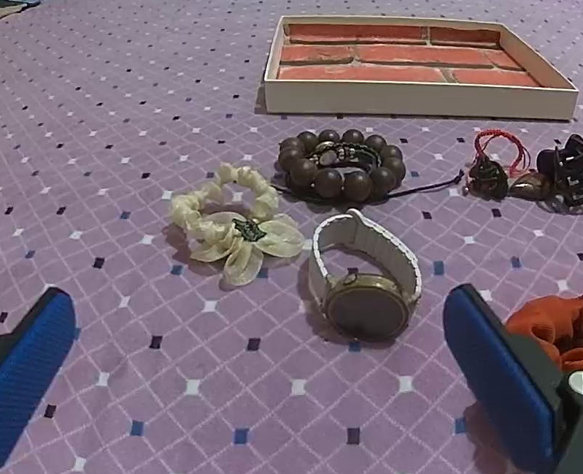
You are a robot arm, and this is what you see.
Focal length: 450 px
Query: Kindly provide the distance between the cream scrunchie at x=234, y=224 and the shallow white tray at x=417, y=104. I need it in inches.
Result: 9.4
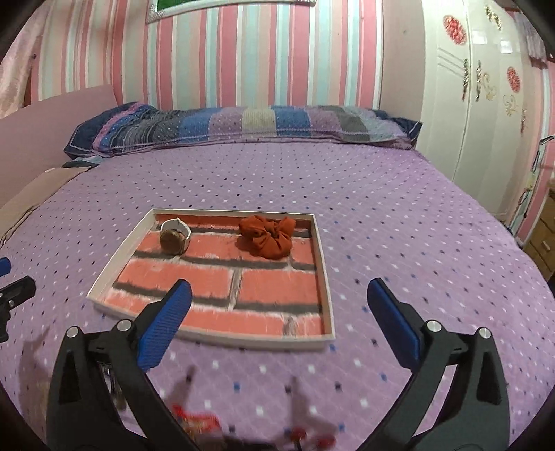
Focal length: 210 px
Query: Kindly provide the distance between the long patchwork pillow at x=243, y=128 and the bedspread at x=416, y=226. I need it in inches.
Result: 33.3
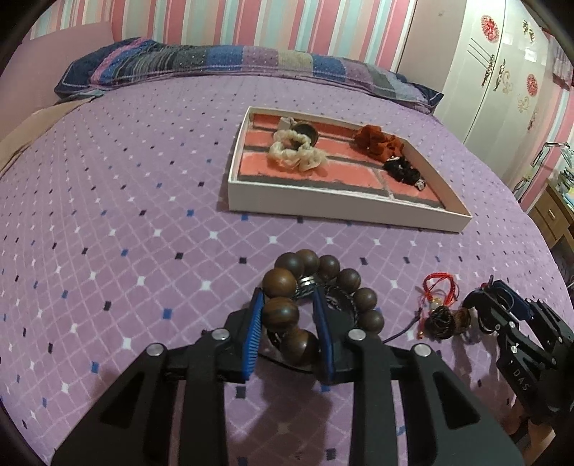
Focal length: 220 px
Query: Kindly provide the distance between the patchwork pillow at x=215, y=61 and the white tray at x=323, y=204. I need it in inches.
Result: 37.9
